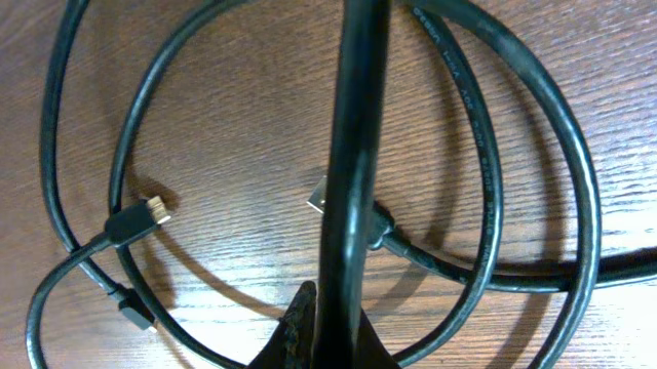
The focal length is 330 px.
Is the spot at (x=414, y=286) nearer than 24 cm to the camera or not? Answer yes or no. yes
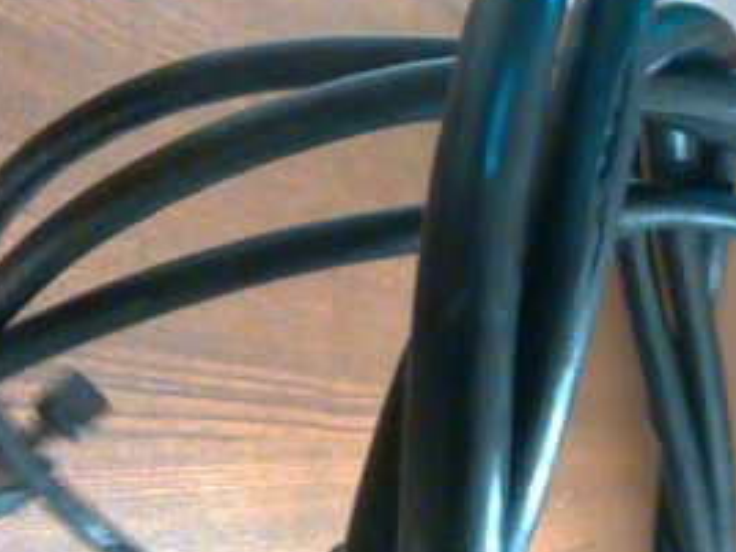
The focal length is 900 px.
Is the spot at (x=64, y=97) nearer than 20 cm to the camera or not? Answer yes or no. no
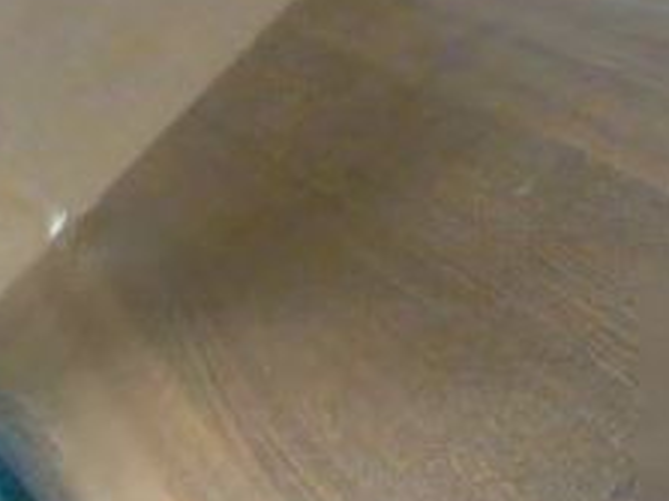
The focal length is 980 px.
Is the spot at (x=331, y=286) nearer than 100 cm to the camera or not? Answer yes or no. yes
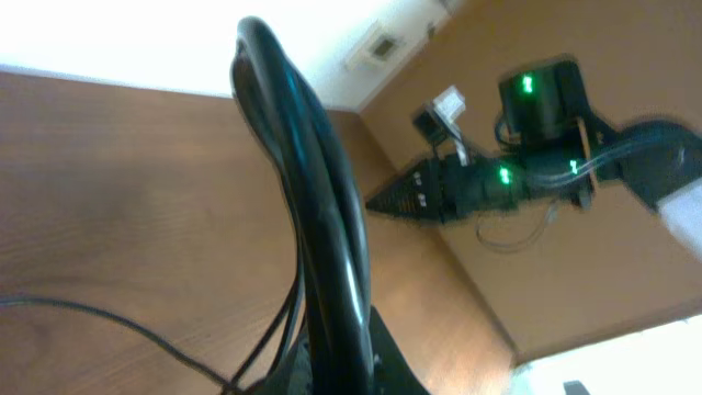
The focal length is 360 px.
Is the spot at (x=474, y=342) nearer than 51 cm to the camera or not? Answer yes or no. no
